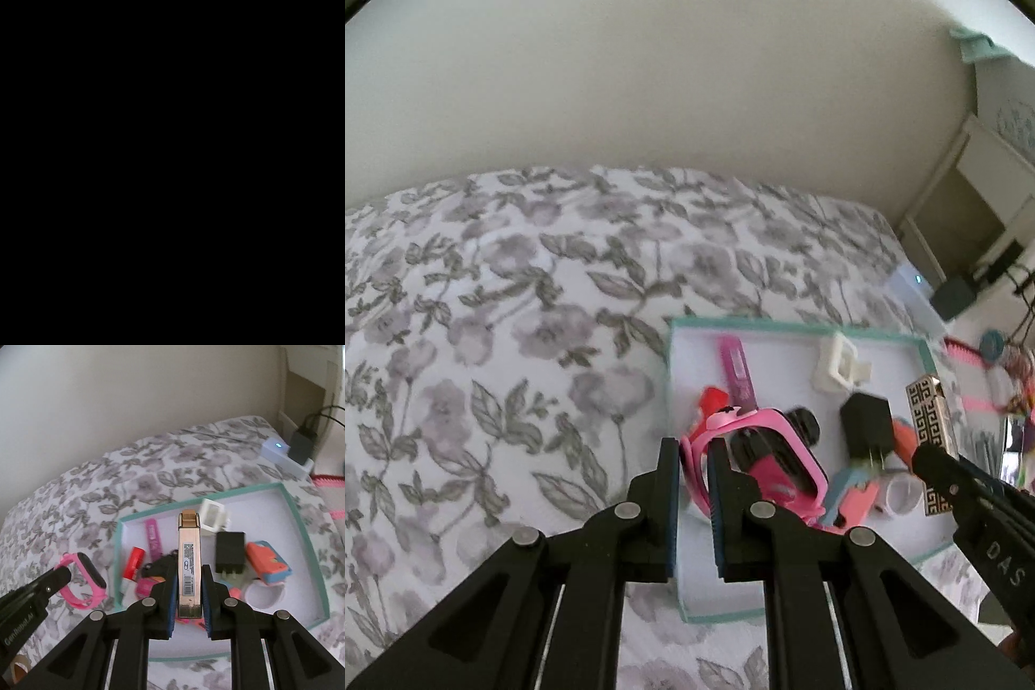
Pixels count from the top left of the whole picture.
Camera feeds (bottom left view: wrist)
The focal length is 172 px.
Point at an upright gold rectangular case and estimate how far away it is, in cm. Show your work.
Pixel: (189, 562)
Edge pixels: (177, 564), (201, 564)
Apparent span = 201 - 177 = 24 px
Actual span ≈ 1.5 cm
Depth = focal length × actual span / apparent span = 172 × 1.5 / 24 = 10.8 cm
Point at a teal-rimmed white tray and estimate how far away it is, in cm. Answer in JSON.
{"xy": [305, 535], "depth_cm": 21.1}
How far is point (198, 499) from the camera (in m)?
0.27
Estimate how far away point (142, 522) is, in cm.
30.1
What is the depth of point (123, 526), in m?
0.29
